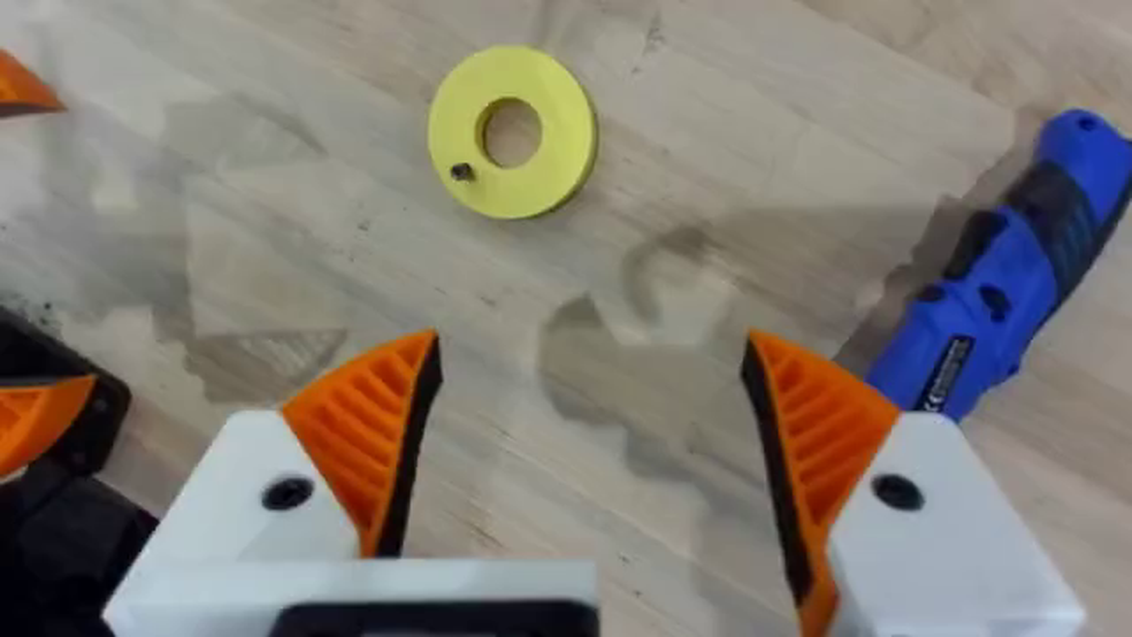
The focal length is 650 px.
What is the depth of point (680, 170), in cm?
34.5
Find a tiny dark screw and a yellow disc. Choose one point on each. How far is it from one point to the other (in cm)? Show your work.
Tiny dark screw: pixel (462, 170), depth ≈ 34.1 cm
Yellow disc: pixel (510, 131), depth ≈ 35.4 cm
Gap across the image ≈ 3.4 cm
Depth gap = 35.4 − 34.1 = 1.3 cm
Straight-line distance = √(gap across the image² + depth gap²) = √(3.4² + 1.3²) = 3.6 cm
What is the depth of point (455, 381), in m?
0.379
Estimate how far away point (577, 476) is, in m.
0.374
